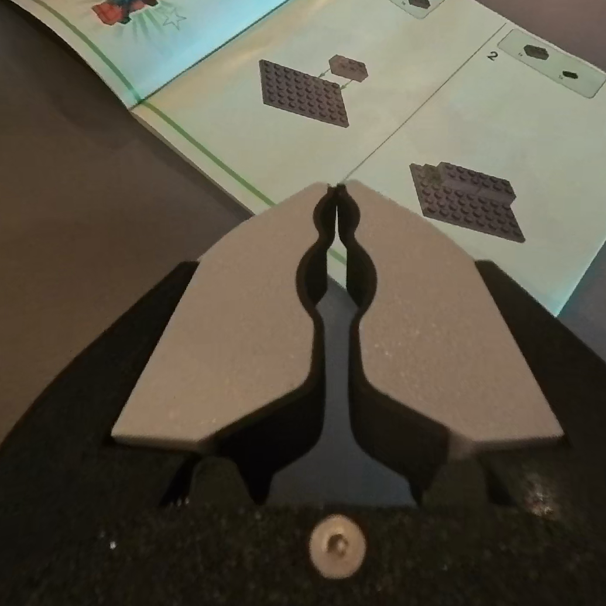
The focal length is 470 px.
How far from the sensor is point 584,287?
18.0 cm

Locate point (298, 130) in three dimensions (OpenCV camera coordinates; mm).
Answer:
(-2, -81, 207)

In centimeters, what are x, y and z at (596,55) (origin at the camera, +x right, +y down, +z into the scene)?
(15.5, -13.1, 21.8)

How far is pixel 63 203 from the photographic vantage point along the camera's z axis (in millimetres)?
202

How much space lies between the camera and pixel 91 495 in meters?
0.065

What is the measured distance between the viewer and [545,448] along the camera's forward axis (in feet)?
0.215

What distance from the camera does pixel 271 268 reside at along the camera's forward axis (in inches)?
3.74

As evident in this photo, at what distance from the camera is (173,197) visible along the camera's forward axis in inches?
7.91

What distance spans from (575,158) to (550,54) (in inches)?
2.64

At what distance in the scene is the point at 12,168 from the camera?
209 millimetres

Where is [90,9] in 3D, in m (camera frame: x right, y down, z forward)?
(-0.100, -0.139, 0.206)

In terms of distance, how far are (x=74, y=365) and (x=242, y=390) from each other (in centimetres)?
2.8

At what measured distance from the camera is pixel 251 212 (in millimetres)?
195

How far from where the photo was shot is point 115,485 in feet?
0.216
